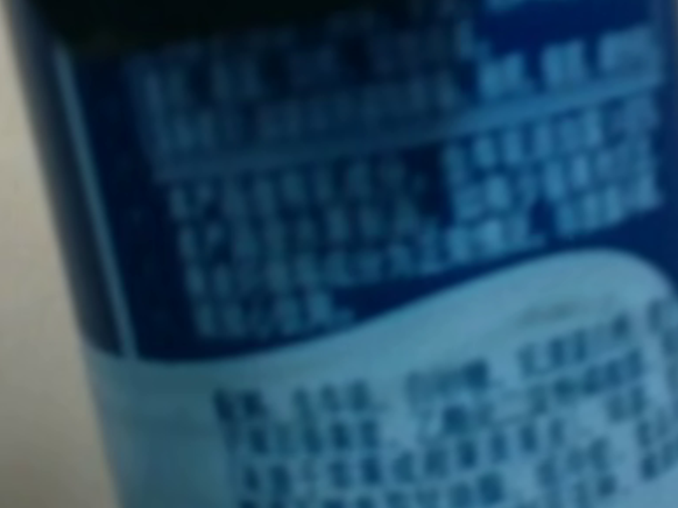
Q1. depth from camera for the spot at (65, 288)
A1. Approximately 28.9 cm

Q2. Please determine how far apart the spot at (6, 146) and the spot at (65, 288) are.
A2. Approximately 4.4 cm

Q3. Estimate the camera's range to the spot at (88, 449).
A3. Approximately 27.4 cm

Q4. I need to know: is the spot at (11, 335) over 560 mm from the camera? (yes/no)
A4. No

